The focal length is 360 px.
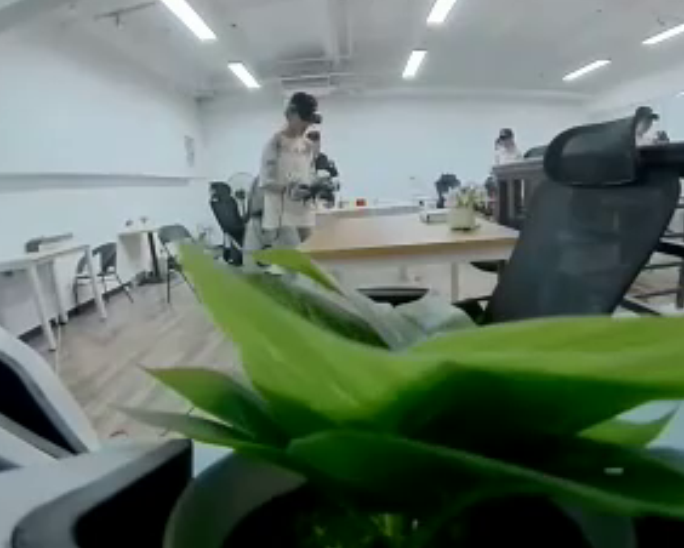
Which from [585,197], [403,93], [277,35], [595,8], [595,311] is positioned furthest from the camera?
[403,93]

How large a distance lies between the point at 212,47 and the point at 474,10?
3774 millimetres

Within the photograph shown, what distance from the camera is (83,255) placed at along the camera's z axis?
3.786 m

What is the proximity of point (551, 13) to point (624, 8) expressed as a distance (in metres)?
1.021

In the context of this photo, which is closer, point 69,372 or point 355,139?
point 69,372

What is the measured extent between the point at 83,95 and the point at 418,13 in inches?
173.14

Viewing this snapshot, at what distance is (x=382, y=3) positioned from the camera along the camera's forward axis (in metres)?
4.141

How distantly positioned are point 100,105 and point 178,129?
181.6 centimetres

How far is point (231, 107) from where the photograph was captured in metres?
6.138

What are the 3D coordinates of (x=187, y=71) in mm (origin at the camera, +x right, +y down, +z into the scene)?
(-2547, -3212, 5336)

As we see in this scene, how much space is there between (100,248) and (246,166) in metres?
3.245

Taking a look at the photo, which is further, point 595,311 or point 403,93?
point 403,93

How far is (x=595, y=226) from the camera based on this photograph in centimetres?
67.2

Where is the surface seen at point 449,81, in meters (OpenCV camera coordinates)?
(1.773, -3.332, 5.628)

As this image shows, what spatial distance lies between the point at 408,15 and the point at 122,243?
4915 mm

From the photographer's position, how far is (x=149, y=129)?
5.012 meters

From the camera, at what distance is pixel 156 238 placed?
194.71 inches

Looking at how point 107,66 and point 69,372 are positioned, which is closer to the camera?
point 69,372

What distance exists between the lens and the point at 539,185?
969 mm

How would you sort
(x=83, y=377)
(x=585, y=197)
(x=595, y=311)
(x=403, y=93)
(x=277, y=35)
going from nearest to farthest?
(x=595, y=311) → (x=585, y=197) → (x=83, y=377) → (x=277, y=35) → (x=403, y=93)

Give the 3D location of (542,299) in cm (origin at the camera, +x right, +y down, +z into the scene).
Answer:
(46.7, 6.1, 77.3)

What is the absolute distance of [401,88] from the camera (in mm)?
5772

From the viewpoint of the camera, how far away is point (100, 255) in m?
3.756
